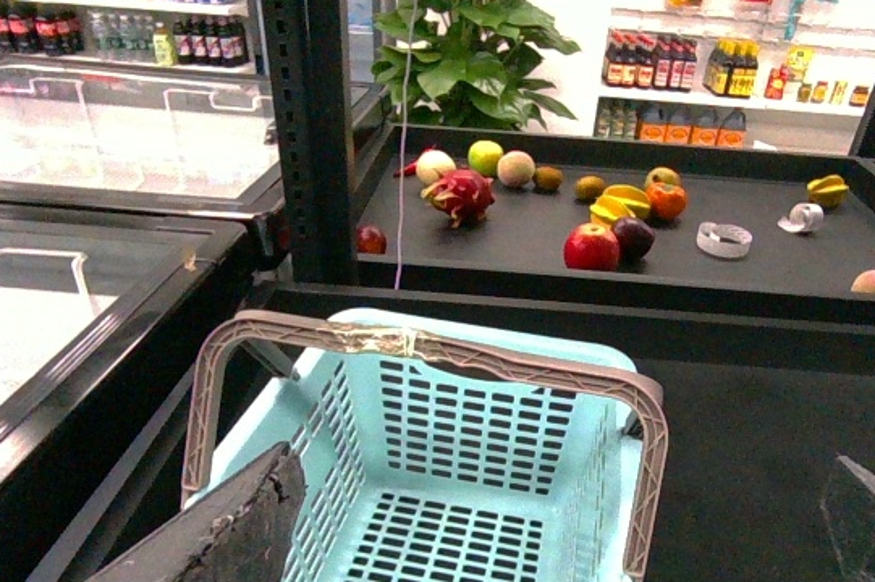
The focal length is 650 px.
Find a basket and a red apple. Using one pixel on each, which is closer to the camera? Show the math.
Basket: pixel (463, 573), depth ≈ 60.8 cm
Red apple: pixel (589, 249), depth ≈ 110.4 cm
Comparison: 60.8 < 110.4
Answer: basket
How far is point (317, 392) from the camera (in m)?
0.558
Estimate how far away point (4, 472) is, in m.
0.464
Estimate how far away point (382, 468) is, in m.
0.685
